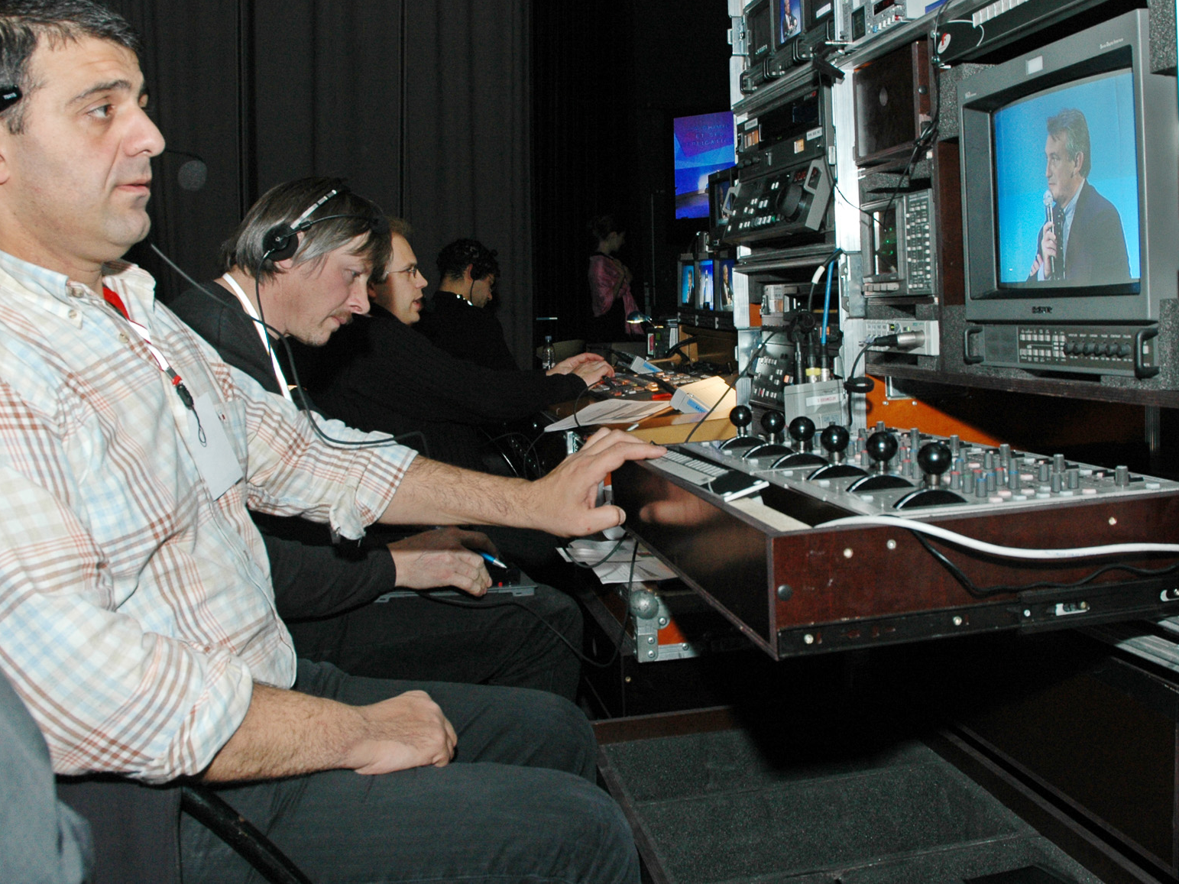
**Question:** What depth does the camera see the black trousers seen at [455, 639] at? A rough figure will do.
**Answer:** 2.3 meters.

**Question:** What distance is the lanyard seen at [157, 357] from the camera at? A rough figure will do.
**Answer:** 1.5 meters.

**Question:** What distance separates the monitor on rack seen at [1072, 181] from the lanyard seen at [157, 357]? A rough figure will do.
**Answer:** 1.2 meters.

